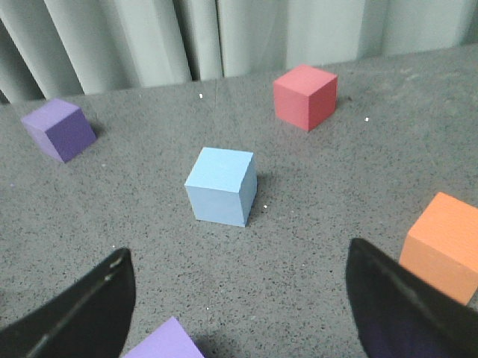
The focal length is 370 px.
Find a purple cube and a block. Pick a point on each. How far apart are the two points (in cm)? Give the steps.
Purple cube: pixel (58, 127), depth ≈ 49.9 cm
Block: pixel (306, 91), depth ≈ 47.5 cm
Difference in the image plane ≈ 33.3 cm
Depth difference = 49.9 - 47.5 = 2.4 cm
Straight-line distance = sqrt(difference in the image plane^2 + depth difference^2) = sqrt(33.3^2 + 2.4^2) = 33.4 cm
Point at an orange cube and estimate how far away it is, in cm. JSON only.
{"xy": [441, 246], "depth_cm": 29.3}
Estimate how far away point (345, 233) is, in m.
0.385
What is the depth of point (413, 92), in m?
0.539
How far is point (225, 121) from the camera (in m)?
0.550
